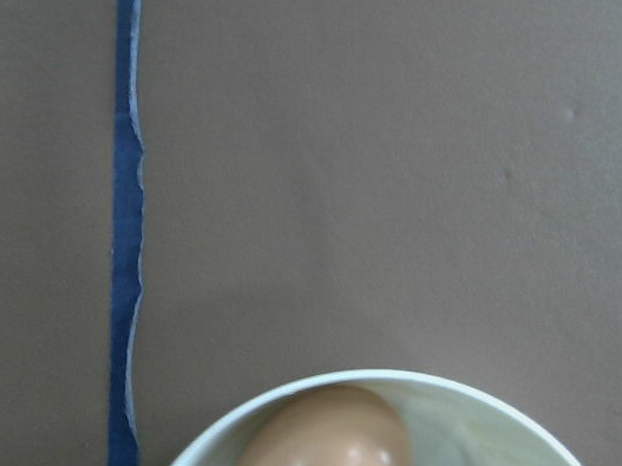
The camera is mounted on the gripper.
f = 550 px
Camera distance of the egg seen at column 319, row 459, in cm? 13.3 cm
What's the distance from my viewpoint to the point at column 194, row 162, in cm? 17.8 cm
Where along the depth axis is the point at column 122, row 26, counting from the camera, in cm? 18.0 cm
How much is the distance from the point at column 194, row 162 to the egg seen at column 319, row 459, in cm? 9.9 cm
Need depth of the point at column 119, row 336 from the camera. (in cm) 17.3 cm
Could you estimate how far the point at column 48, row 380 is from the camera, in cm? 17.1 cm
